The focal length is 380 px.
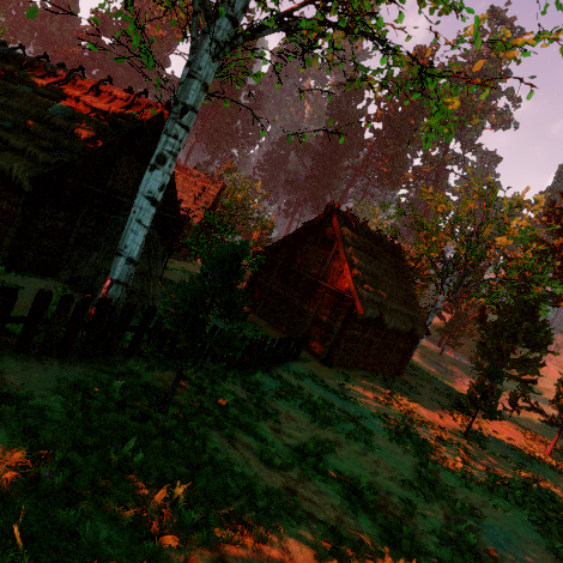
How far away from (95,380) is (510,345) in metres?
27.5

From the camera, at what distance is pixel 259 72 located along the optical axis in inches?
505

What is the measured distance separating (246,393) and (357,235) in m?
13.8

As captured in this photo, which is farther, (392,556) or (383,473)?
(383,473)

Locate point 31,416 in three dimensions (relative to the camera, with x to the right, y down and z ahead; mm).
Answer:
(-3645, 1964, 5373)

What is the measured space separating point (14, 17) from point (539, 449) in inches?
3452

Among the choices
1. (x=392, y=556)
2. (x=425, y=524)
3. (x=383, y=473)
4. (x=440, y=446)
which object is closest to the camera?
(x=392, y=556)

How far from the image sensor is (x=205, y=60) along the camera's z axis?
27.0ft

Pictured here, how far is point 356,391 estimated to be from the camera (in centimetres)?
1780

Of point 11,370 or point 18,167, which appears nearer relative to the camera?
point 11,370

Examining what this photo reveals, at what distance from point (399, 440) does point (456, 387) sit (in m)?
31.7

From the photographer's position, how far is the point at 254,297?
24.8 meters

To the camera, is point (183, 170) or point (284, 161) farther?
point (284, 161)

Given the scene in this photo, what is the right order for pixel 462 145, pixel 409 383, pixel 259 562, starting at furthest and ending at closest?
pixel 462 145 → pixel 409 383 → pixel 259 562

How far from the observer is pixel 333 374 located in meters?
18.8

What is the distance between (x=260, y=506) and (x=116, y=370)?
4114 mm

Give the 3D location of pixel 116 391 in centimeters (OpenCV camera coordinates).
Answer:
(-311, 206, 703)

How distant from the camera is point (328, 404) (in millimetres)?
14279

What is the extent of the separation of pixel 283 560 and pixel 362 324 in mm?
16198

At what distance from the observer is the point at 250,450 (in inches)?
318

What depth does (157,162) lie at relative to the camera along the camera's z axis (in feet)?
27.6

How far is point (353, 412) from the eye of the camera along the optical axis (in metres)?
14.8

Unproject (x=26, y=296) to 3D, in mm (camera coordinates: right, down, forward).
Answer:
(-6540, 386, 9443)
